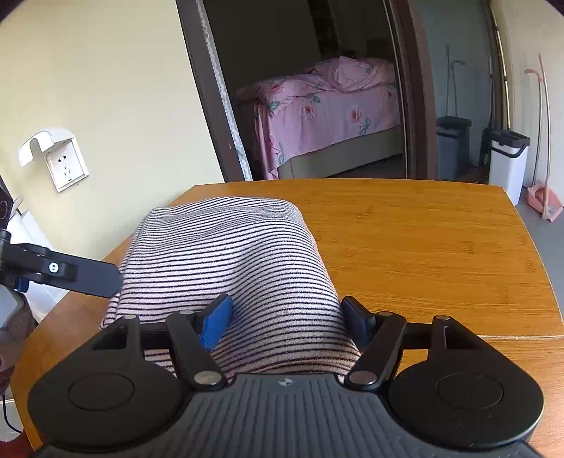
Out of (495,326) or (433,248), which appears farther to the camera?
(433,248)

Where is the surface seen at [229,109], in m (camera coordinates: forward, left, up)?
(0.856, 0.208, 0.468)

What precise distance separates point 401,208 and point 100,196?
60.3 centimetres

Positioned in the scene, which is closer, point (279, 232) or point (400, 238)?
point (279, 232)

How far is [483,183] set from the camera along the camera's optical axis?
117.1 centimetres

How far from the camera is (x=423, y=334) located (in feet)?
0.268

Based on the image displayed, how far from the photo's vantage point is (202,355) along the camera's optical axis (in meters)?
0.063

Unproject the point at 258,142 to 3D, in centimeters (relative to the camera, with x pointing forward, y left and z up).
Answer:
(128.4, 14.2, 49.4)

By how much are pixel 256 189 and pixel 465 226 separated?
12.68 inches

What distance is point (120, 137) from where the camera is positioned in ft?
1.495

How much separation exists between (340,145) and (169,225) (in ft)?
4.634

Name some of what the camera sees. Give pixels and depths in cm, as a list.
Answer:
- wooden table [423, 240]: 24.0 cm

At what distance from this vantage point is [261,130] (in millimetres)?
1247

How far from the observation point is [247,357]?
0.110 meters

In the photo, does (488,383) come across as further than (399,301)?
No

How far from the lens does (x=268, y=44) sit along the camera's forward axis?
8.450 feet

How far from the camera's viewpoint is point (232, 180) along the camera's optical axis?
0.692m

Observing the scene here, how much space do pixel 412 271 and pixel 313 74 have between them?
4.795ft
